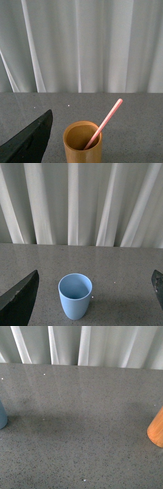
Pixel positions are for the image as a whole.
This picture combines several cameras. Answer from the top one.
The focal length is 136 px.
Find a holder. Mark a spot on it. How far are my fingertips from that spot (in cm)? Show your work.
Where the fingertips would meet: pixel (105, 113), depth: about 10.0 cm
Holder: pixel (82, 144), depth: about 33.2 cm
Ahead = object depth - fingertip depth = 33.2 - 10.0 = 23.2 cm
Right of the fingertips: about -3.7 cm
Down from the fingertips: about 12.7 cm
Total distance = sqrt(ahead^2 + right^2 + down^2) = sqrt(23.2^2 + (-3.7)^2 + 12.7^2) = 26.7 cm
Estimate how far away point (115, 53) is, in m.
0.563
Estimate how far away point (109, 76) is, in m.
0.633
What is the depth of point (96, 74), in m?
0.625
